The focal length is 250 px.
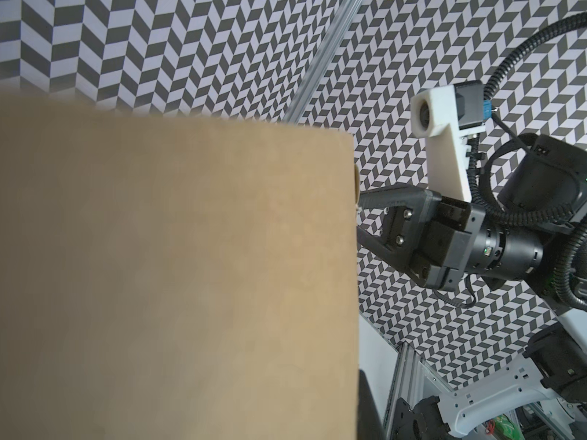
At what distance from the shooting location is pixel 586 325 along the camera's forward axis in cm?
21.8

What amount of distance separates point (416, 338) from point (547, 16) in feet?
2.69

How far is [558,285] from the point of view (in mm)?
175

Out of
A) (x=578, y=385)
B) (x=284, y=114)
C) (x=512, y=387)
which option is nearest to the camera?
(x=578, y=385)

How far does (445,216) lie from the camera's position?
17.9 centimetres

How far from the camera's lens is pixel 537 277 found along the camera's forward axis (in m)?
0.19

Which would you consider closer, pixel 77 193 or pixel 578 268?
pixel 77 193

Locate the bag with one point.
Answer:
(154,266)

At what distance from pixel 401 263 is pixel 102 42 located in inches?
18.47

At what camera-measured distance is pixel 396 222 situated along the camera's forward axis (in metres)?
0.20

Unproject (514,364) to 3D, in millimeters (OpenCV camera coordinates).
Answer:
(384, 236, 354)

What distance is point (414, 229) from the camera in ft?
0.61

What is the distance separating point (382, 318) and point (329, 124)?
0.59 metres

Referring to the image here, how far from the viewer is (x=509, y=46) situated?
0.49 meters

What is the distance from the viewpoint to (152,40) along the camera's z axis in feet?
1.41

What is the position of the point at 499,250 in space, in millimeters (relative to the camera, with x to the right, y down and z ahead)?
(177, 24, 183)

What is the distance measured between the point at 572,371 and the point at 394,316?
0.48m

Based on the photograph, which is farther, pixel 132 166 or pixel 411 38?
pixel 411 38
